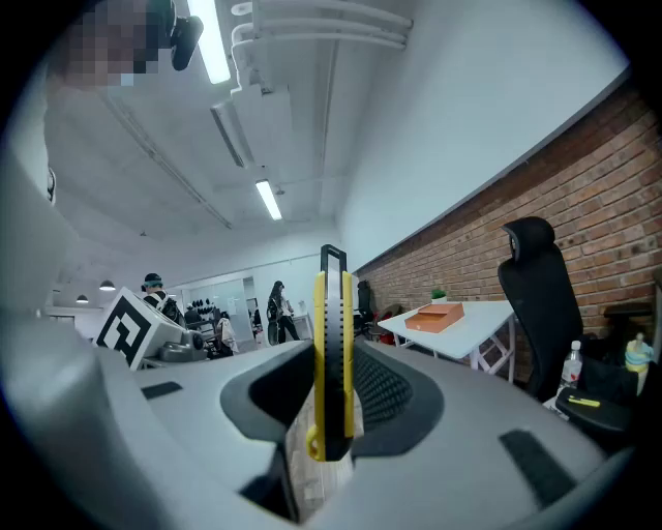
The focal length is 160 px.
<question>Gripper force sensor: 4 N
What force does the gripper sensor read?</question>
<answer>The gripper force sensor reads 4 N.</answer>
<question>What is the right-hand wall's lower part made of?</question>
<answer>Brick</answer>
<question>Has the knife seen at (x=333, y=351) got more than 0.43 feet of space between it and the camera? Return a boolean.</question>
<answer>false</answer>
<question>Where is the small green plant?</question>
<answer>It is on the white table, next to the orange box.</answer>
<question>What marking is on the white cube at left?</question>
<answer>A black-and-white square marker pattern</answer>
